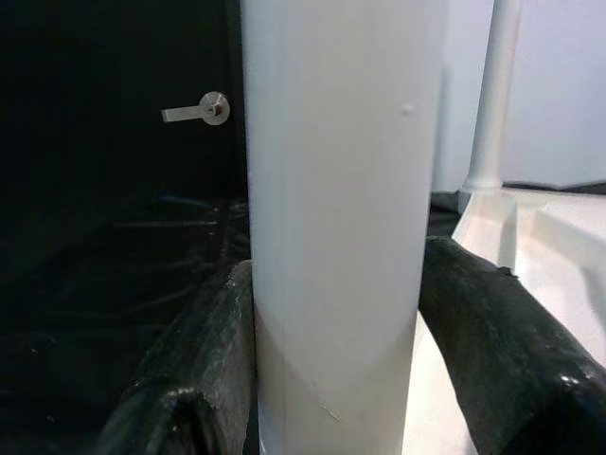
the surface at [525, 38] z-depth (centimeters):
51.6
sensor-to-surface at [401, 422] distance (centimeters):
8.8
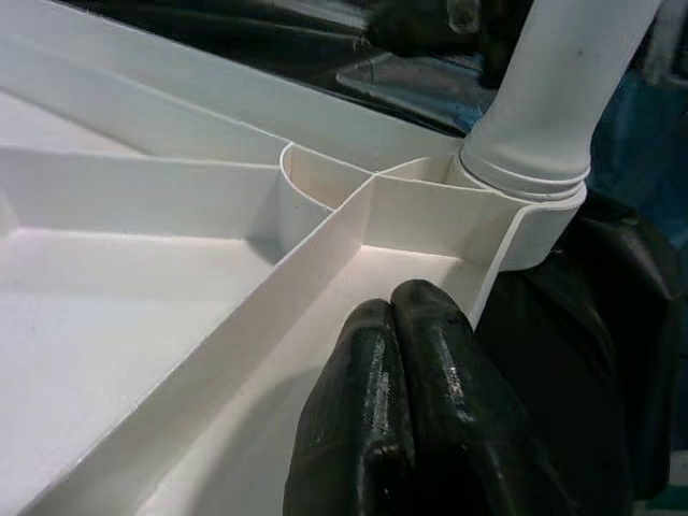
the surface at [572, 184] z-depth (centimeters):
17.6
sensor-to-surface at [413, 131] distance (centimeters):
20.7
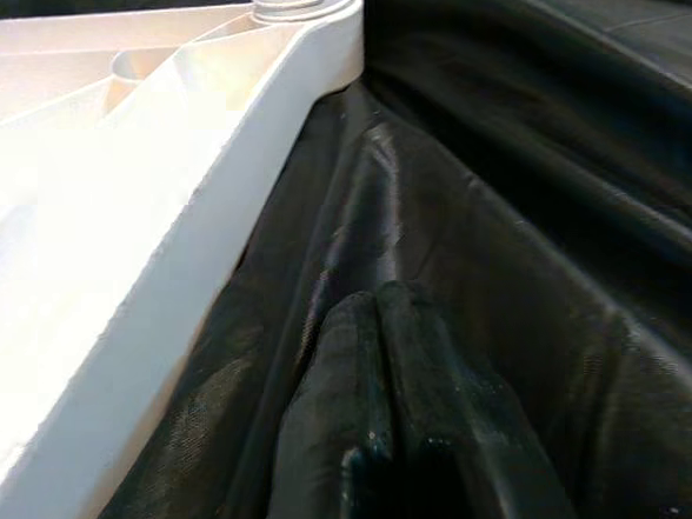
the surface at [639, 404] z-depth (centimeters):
7.4
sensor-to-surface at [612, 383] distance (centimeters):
7.7
